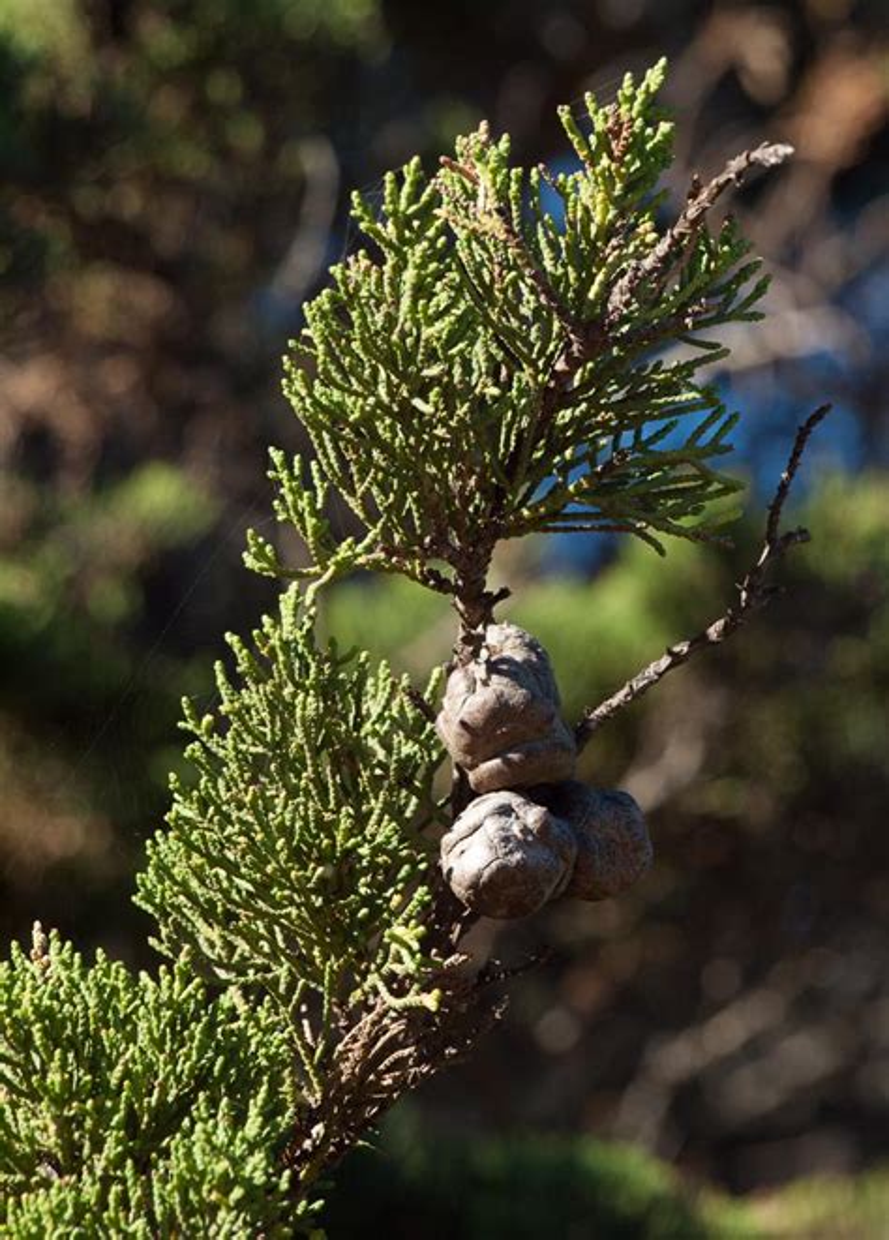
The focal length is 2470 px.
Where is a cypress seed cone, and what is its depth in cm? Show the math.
Pixel: (507, 715)
Opposite edges: (494, 625), (516, 786)
Size in the image = √((516 − 494)² + (786 − 625)²) = 162 px
Real size ≈ 2.9 cm
Depth = focal length × real size / size in the image = 2470 × 2.9 / 162 = 44.2 cm
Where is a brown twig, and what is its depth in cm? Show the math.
Pixel: (732, 616)
Opposite edges: (582, 747), (829, 406)
Size in the image = √((829 − 582)² + (747 − 406)²) = 421 px
Real size ≈ 7.7 cm
Depth = focal length × real size / size in the image = 2470 × 7.7 / 421 = 45.2 cm
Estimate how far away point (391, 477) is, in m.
0.451
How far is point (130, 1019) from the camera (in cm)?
43.8
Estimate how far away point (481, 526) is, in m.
0.461
